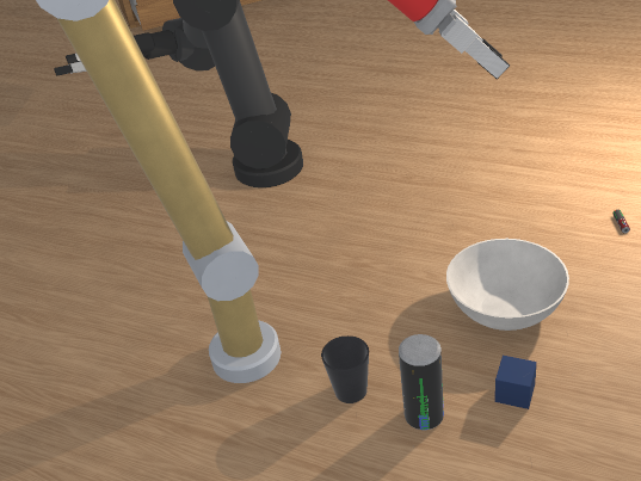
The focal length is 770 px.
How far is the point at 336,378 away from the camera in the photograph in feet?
3.378

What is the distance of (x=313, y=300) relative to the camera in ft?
4.078

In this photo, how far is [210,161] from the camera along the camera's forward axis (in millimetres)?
1625

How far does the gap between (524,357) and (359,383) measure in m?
0.246

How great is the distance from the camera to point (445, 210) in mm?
1386

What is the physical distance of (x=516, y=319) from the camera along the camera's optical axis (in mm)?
1062

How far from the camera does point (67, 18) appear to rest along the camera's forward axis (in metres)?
0.754

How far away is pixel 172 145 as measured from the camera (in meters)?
0.890

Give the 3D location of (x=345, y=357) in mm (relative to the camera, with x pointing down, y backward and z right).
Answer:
(165, -1077, 36)

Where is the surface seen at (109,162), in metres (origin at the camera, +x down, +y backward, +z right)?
(-0.168, -1.675, -0.457)

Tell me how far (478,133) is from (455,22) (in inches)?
24.32

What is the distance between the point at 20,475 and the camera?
41.09 inches

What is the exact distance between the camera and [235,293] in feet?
3.366

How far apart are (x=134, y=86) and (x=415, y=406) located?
52.1 centimetres

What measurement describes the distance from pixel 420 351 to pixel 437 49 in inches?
45.66

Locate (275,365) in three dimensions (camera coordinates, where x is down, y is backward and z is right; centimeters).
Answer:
(18.5, -113.2, -6.7)
